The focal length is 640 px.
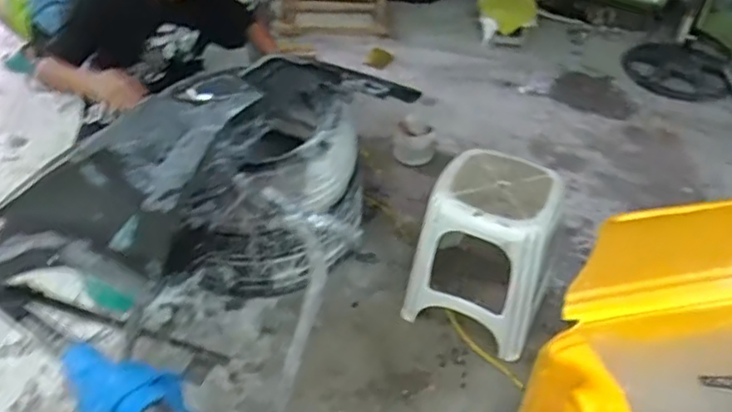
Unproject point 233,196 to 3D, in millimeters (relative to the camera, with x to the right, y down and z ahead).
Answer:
(-241, -17, 1162)

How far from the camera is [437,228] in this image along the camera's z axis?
1.651 metres

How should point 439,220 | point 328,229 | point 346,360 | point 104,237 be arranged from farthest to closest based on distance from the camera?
point 346,360, point 439,220, point 328,229, point 104,237

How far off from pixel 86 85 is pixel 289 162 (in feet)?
1.861

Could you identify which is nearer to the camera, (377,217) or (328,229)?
(328,229)

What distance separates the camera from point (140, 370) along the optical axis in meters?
0.854

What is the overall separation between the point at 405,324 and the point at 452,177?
481 millimetres

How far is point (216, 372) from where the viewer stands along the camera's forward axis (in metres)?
1.713

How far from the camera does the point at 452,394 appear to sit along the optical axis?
1.771 meters

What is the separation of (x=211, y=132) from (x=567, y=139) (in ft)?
6.331

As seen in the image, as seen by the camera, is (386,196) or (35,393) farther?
(386,196)

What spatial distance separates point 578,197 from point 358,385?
3.879 ft

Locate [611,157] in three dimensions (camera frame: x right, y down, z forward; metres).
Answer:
(1.007, -0.199, 2.624)

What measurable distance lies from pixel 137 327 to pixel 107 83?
678 millimetres

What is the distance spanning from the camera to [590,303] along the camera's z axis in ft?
2.916

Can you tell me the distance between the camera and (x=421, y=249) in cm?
176.7

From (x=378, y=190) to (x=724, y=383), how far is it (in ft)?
4.852

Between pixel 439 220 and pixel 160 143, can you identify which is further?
pixel 439 220

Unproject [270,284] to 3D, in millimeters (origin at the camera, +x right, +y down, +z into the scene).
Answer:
(-281, 232, 1892)

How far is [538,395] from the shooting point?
0.907 m

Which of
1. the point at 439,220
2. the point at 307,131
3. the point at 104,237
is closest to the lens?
the point at 104,237

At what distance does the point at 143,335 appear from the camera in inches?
57.47

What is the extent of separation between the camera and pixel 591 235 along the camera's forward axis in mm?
2230
